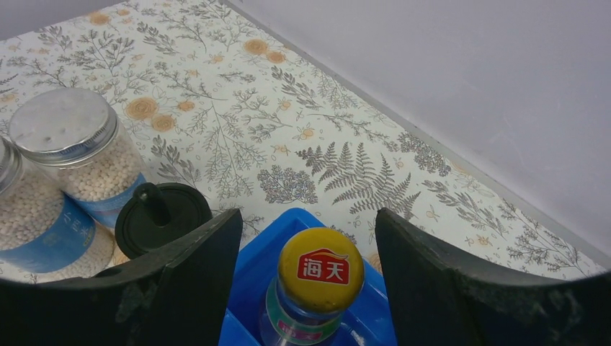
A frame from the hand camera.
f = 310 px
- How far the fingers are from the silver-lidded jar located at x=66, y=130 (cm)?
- 16 centimetres from the fingertips.
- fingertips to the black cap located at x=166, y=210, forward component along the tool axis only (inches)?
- 1 inch forward.
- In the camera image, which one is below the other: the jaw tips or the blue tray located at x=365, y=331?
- The blue tray located at x=365, y=331 appears below the jaw tips in the camera image.
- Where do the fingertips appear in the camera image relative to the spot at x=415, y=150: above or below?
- In the camera image, the fingertips are below the spot at x=415, y=150.
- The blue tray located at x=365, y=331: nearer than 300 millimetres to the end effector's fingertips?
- yes
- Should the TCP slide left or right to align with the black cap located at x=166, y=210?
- The answer is left.
